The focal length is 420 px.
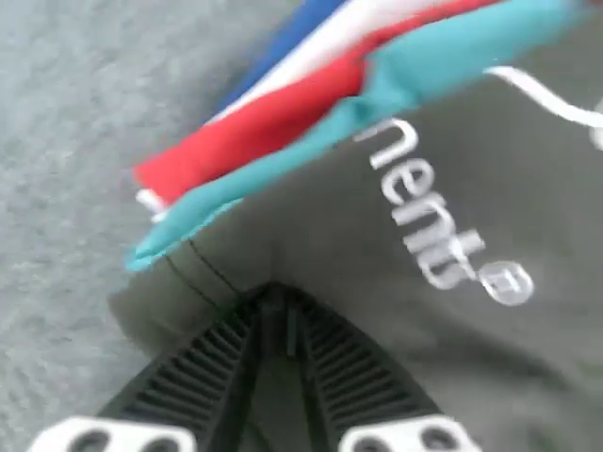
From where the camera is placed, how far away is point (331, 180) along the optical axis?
12.4 centimetres

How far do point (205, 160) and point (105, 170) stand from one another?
0.068 metres

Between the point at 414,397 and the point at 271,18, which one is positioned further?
the point at 271,18

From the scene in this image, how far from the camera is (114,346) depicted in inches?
7.54

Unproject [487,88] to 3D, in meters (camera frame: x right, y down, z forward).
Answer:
(0.051, -0.040, 0.123)

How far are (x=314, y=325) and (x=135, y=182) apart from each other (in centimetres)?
11.2

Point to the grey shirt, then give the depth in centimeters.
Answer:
(405, 282), 12.9 centimeters

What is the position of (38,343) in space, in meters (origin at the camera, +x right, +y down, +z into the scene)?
(-0.121, 0.052, 0.189)

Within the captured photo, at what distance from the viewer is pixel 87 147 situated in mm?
177

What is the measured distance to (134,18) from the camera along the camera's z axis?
171 mm

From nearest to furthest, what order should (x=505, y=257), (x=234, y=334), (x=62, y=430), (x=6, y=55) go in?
(x=62, y=430) < (x=234, y=334) < (x=505, y=257) < (x=6, y=55)

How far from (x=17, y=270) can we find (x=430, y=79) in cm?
18.2

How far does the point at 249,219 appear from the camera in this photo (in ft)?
0.409

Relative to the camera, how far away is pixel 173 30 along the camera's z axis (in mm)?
173

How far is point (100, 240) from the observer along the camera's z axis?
18.3 cm

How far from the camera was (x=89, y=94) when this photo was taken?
17.4 centimetres

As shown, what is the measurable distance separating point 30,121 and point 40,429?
13.9 cm

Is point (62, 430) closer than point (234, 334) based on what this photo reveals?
Yes
